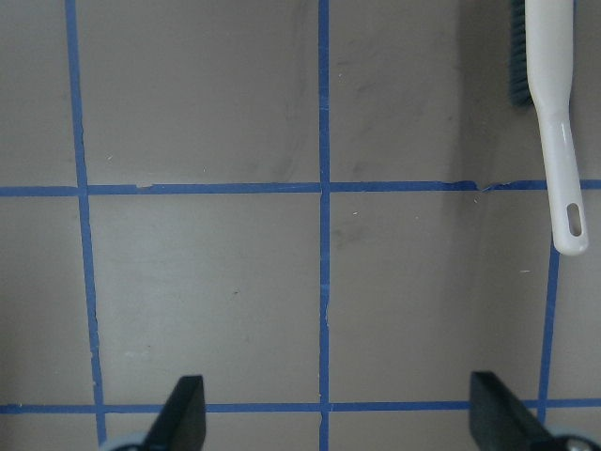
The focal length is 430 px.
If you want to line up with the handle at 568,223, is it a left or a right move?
Right.

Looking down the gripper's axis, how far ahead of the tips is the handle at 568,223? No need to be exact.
0.21 meters.

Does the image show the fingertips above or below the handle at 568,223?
Below.

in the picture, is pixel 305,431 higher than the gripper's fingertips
No.

